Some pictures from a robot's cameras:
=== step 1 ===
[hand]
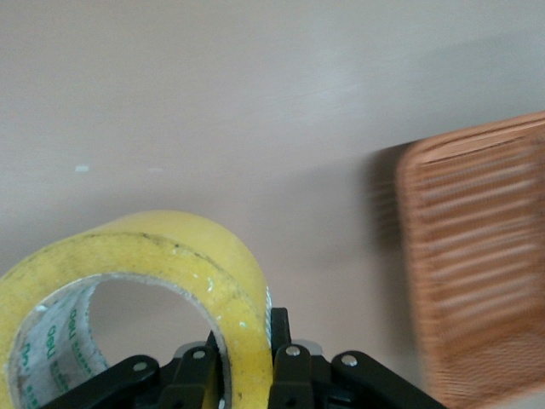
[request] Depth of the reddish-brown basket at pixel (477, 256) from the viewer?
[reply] about 42 centimetres
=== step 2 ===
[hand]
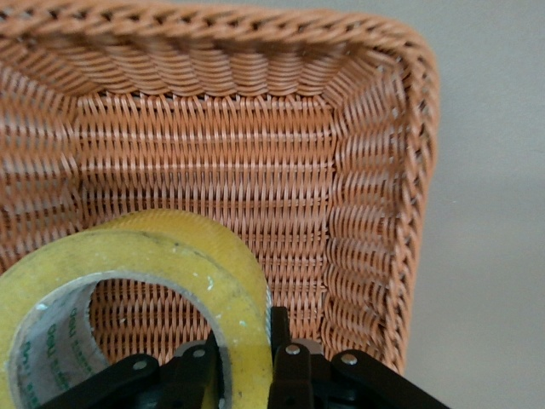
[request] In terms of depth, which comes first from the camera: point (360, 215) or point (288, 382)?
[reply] point (288, 382)
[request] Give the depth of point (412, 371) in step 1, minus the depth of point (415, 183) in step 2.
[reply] 26 centimetres
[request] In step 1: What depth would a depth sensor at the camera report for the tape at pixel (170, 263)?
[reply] about 11 centimetres
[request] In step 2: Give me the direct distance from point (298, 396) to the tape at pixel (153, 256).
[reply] about 6 centimetres
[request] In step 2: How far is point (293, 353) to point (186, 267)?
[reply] about 5 centimetres
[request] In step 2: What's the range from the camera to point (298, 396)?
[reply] about 9 centimetres
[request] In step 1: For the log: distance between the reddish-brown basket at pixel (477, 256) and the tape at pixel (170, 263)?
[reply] about 43 centimetres
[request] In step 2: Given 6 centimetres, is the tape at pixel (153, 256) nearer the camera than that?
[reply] no
